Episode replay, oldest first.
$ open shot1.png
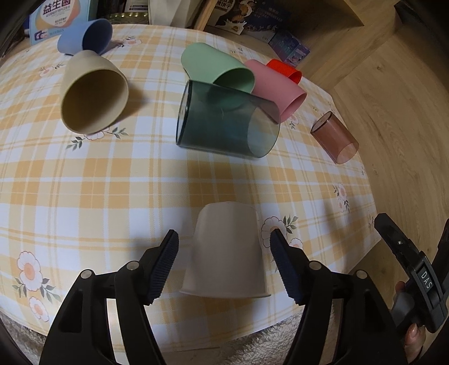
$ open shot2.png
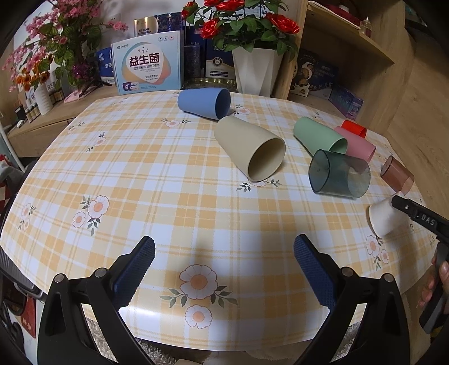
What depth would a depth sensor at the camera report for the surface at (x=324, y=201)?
23.7 centimetres
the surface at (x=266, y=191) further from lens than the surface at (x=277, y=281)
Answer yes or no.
Yes
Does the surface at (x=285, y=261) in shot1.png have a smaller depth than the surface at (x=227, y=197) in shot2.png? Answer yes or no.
Yes
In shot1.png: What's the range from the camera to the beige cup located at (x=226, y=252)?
10.2 centimetres
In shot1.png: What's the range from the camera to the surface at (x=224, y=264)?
9.9 centimetres
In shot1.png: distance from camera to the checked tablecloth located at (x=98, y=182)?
12.5 centimetres
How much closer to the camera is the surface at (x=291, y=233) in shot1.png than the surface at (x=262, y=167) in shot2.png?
6.8 centimetres
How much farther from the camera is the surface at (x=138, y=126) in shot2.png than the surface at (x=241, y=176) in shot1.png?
13.8 centimetres
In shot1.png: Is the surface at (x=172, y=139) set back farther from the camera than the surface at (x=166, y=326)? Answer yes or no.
Yes
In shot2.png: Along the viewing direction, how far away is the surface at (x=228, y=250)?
18.2 centimetres
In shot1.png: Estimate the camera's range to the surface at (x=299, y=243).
19.3 centimetres
